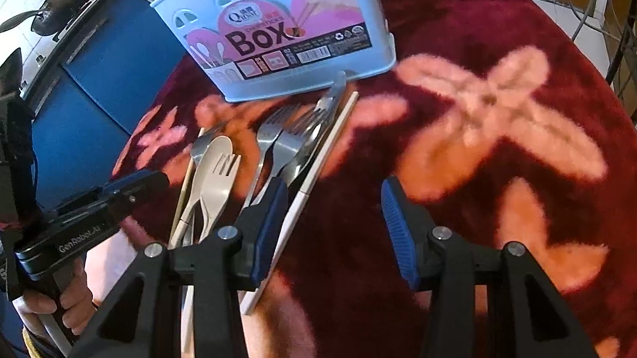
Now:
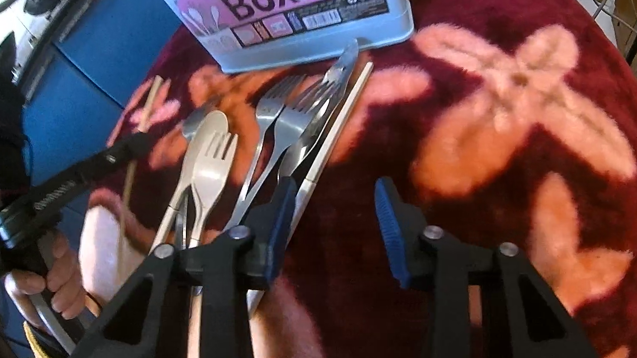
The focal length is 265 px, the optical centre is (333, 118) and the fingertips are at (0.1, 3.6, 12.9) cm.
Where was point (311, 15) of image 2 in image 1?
[304, 51]
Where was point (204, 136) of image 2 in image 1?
[211, 157]
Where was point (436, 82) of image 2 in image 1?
[413, 106]
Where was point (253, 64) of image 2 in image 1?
[254, 94]
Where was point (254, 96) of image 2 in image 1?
[255, 122]
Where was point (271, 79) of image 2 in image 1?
[270, 107]
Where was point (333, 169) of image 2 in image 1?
[323, 182]
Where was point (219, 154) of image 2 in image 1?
[223, 172]
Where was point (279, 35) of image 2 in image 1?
[276, 68]
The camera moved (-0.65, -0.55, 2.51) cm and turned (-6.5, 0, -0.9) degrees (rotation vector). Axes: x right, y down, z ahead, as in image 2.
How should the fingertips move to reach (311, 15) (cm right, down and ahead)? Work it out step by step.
Match in image 1: (304, 51)
Lens distortion: small
Without the rotation = (304, 51) rotated by (6.5, 0, 0.9) degrees = (304, 17)
Parallax in x = 304 - 311 = -7 px, too small to triangulate
Depth by eye ~ 16.8 cm
Right of the camera ~ -1.5 cm
Down from the camera ~ -6.9 cm
Offset = (right, down, depth) - fingertips = (-1.5, -6.9, 16.8) - (0.1, 3.6, 12.9) = (-1.6, -10.5, 3.9) cm
Between the fingers? no
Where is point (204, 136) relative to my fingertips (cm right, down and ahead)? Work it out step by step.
Match in image 1: (211, 157)
Lens distortion: too large to triangulate
Depth by eye ~ 17.7 cm
Right of the camera ~ -9.4 cm
Down from the camera ~ 1.3 cm
Offset = (right, down, depth) - fingertips = (-9.4, 1.3, 17.7) - (0.1, 3.6, 12.9) = (-9.5, -2.3, 4.8) cm
Between the fingers? no
